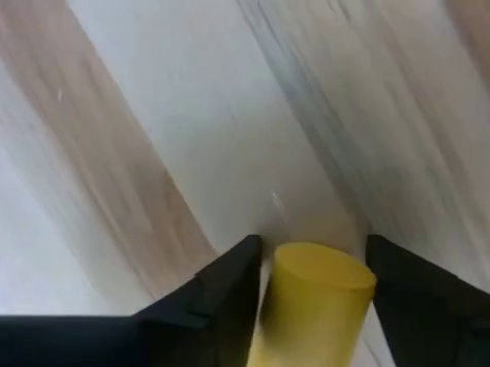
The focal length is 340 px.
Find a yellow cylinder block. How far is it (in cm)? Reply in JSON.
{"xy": [319, 288], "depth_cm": 8.1}
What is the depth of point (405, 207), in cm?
10.4
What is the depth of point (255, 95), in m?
0.100
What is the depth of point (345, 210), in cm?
10.5
